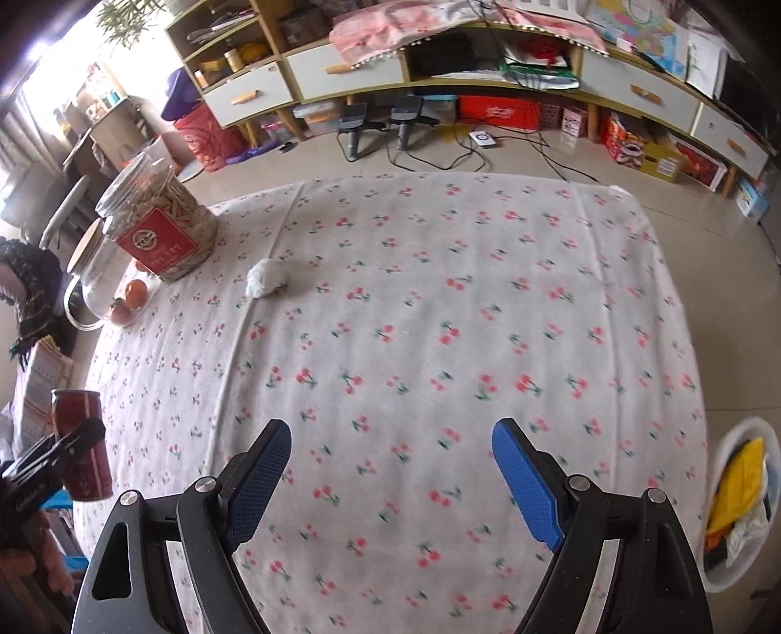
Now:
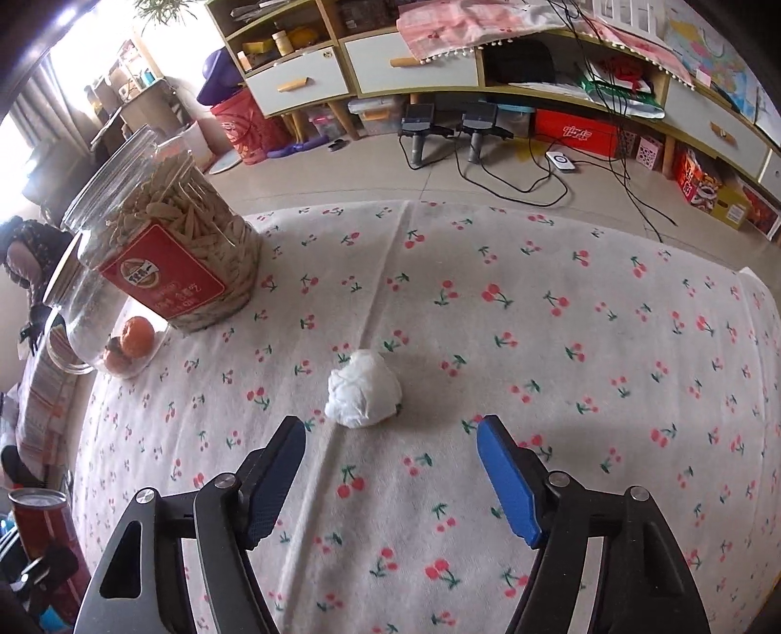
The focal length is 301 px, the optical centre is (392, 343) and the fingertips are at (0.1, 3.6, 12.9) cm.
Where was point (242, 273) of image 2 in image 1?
[206, 238]
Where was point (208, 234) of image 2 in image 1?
[185, 215]
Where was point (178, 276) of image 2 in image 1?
[167, 239]
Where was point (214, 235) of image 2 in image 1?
[188, 215]
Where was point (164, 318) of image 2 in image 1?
[156, 273]
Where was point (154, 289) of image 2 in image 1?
[152, 250]
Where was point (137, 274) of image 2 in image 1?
[143, 240]
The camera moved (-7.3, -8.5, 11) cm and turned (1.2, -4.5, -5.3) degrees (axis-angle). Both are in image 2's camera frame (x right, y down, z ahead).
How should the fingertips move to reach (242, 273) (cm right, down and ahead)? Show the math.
In image 1: (206, 238)
Lens distortion: too large to triangulate
Depth ≈ 19.7 cm
Right of the camera ≈ -11.0 cm
Down from the camera ≈ -5.1 cm
From the fingertips = (right, down, depth) - fingertips = (-11.0, -5.1, 19.7) - (0.1, 3.6, 12.9) = (-11.1, -8.7, 6.8) cm
Is that point where the fingertips would close? no
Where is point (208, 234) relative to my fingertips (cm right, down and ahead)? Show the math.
In image 1: (185, 215)
Lens distortion: too large to triangulate
Depth ≈ 16.0 cm
Right of the camera ≈ -12.0 cm
Down from the camera ≈ -7.1 cm
From the fingertips = (right, down, depth) - fingertips = (-12.0, -7.1, 16.0) - (0.1, 3.6, 12.9) = (-12.1, -10.7, 3.1) cm
Is that point where the fingertips would close? no
